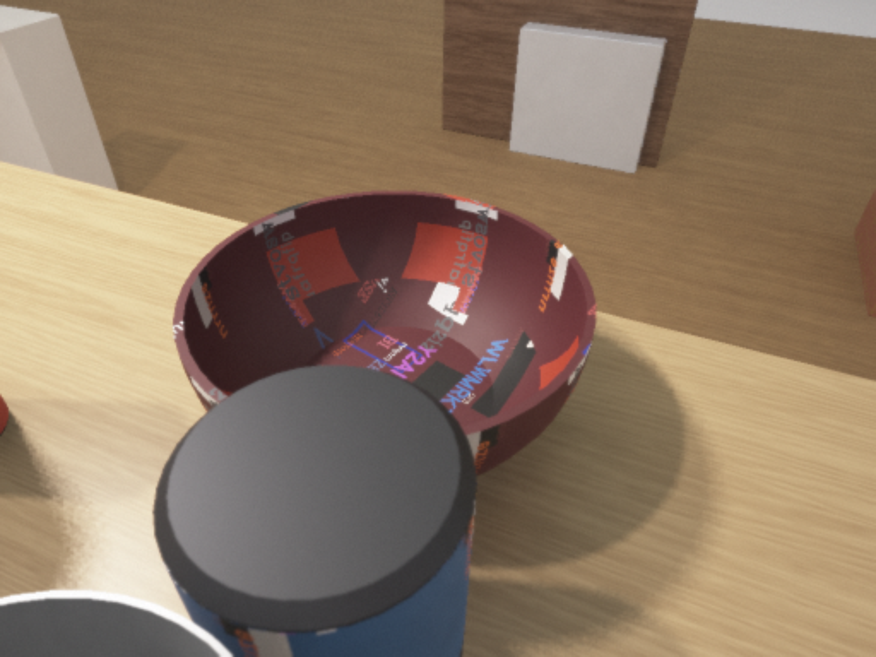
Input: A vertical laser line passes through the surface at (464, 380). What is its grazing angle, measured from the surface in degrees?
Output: 90°
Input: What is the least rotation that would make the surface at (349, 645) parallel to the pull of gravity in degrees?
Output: 0°
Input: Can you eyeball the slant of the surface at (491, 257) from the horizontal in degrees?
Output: 72°
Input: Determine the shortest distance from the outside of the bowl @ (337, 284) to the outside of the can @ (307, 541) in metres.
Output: 0.004m
